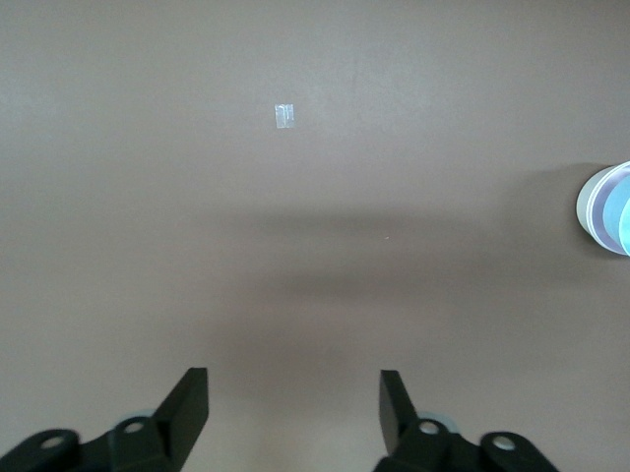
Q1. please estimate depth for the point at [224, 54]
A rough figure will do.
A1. 50 cm.

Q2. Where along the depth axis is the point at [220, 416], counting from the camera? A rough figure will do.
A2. 63 cm.

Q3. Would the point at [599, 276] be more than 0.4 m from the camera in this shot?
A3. Yes.

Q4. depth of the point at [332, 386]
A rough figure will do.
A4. 60 cm.

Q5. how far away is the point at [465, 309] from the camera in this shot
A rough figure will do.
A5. 55 cm.

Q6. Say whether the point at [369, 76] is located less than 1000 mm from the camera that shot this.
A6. Yes.

